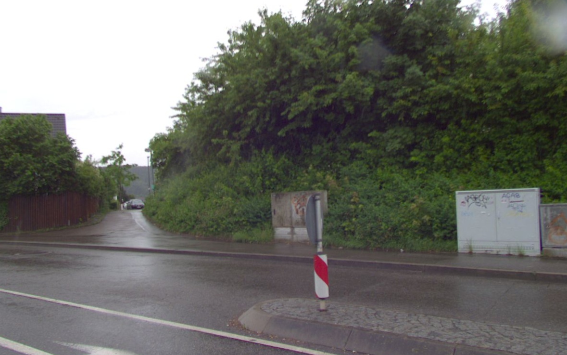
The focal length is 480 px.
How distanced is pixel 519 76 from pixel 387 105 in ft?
12.3

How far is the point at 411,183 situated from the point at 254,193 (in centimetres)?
567

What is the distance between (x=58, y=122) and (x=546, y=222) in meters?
38.7

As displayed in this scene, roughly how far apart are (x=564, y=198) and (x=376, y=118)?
5.99 metres

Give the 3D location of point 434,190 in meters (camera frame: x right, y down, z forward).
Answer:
(4.32, 0.39, 14.12)

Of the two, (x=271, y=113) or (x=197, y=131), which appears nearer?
(x=271, y=113)

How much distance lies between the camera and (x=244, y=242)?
15.8 meters

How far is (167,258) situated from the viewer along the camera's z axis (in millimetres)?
12678

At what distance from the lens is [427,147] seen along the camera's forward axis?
15.7 meters

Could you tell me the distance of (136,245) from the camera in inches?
608

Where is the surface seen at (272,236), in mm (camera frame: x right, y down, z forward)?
(-362, 1899, 15747)

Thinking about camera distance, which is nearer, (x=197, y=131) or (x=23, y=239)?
(x=23, y=239)

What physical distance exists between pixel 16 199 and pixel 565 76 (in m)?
22.1

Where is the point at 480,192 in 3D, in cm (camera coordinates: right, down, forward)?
(482, 38, 1223)

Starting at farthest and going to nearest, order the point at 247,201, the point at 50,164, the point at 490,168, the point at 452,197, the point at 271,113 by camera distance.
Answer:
the point at 50,164
the point at 271,113
the point at 247,201
the point at 490,168
the point at 452,197

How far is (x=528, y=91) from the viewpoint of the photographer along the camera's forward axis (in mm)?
14530

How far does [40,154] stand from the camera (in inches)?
868

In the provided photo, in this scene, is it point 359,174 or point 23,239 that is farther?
point 23,239

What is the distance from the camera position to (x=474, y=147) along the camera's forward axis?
640 inches

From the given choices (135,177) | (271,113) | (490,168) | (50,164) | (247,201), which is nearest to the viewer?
(490,168)

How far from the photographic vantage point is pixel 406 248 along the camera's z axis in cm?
1309

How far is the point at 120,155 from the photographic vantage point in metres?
46.9

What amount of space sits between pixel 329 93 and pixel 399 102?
2.49 meters
